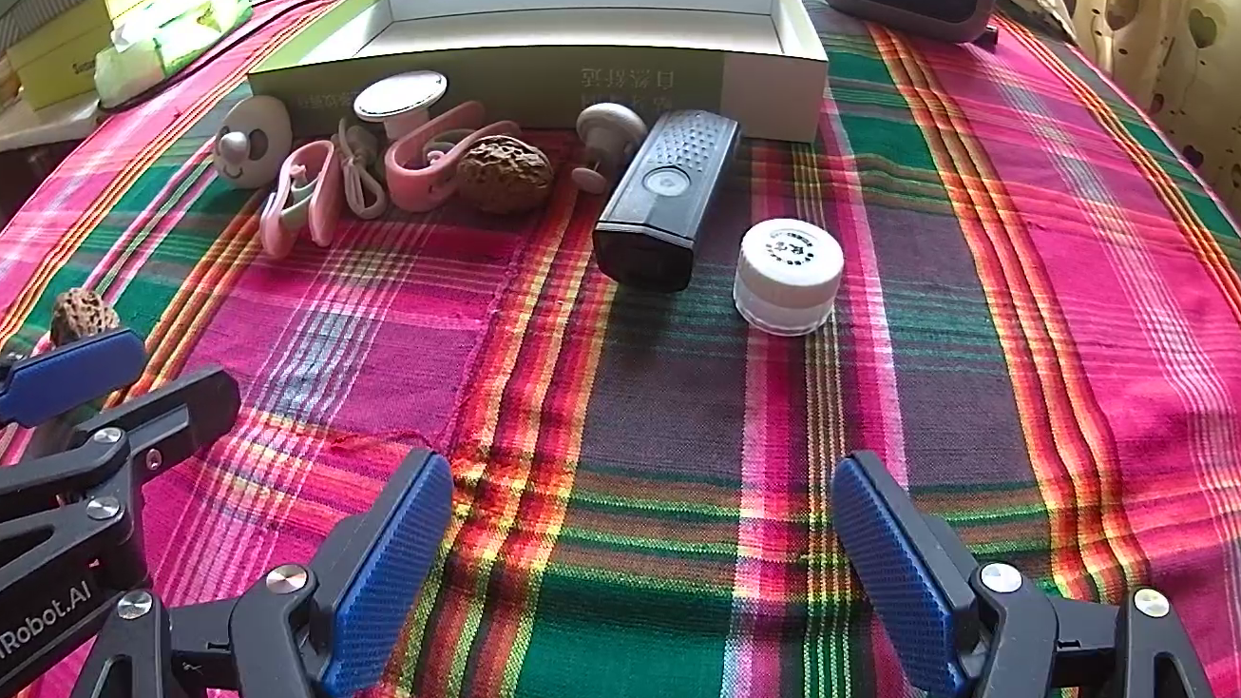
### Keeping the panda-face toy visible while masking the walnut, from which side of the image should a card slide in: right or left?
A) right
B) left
A

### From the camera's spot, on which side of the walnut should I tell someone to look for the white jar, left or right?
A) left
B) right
B

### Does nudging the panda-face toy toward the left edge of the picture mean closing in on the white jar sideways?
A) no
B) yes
A

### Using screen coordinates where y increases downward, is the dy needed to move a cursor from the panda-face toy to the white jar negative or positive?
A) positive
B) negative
A

